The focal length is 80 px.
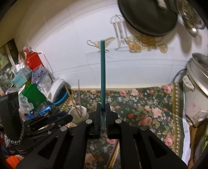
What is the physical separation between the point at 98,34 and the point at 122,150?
371mm

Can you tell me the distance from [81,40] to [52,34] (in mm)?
199

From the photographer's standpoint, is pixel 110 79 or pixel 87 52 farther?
pixel 110 79

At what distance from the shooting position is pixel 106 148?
258 millimetres

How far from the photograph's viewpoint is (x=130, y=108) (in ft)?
1.245

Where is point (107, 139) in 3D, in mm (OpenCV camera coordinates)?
(27, 230, 291)

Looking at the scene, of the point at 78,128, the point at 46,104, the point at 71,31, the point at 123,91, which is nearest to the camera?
the point at 78,128

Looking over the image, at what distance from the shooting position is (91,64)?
41.6 centimetres

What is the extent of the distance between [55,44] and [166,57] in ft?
1.954

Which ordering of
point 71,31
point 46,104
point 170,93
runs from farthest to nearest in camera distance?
1. point 46,104
2. point 71,31
3. point 170,93

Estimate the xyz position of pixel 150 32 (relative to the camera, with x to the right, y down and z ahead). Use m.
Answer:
(0.171, -0.186, 0.195)

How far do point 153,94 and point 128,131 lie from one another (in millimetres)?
369

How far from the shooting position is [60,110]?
49.3cm

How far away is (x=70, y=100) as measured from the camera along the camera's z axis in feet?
1.808

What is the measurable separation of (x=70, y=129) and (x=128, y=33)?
0.349 meters

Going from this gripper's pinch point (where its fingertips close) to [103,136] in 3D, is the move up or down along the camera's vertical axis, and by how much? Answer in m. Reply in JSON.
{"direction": "down", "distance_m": 0.187}

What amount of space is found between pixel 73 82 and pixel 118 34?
43.3cm

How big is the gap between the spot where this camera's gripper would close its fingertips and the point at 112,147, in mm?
255

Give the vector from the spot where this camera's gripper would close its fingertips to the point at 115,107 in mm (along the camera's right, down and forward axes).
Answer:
(72, 76, 280)

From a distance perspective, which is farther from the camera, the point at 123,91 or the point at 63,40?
the point at 123,91

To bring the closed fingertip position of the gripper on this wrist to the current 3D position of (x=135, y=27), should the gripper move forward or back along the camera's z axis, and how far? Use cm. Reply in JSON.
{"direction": "forward", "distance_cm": 7.6}

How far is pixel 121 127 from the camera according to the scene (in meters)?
0.070

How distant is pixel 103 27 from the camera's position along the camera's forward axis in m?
0.269

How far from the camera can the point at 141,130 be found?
64 millimetres

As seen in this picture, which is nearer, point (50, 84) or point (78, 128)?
point (78, 128)

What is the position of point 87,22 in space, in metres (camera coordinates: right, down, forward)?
(-0.061, -0.276, 0.263)

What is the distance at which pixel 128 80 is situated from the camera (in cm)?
42.2
